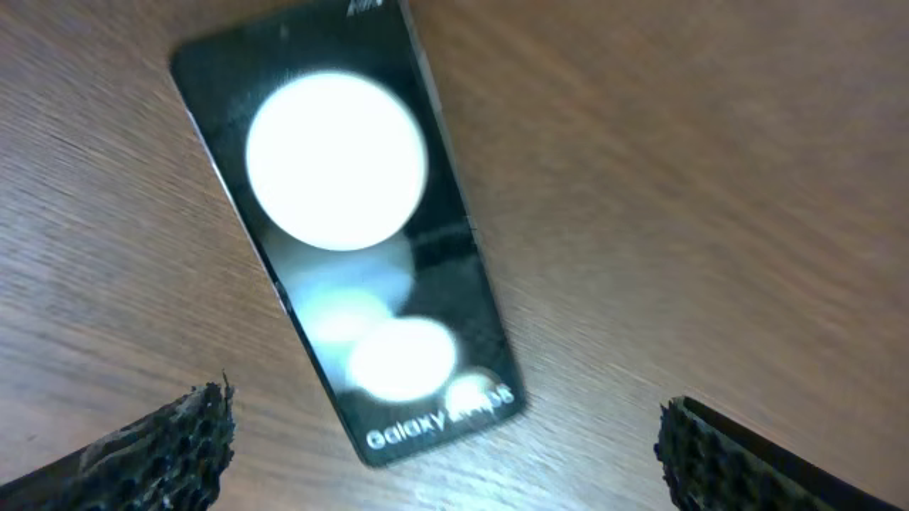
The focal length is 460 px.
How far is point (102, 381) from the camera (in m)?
0.168
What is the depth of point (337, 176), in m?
0.152
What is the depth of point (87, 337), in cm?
16.3
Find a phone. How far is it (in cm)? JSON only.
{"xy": [307, 90], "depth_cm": 14.3}
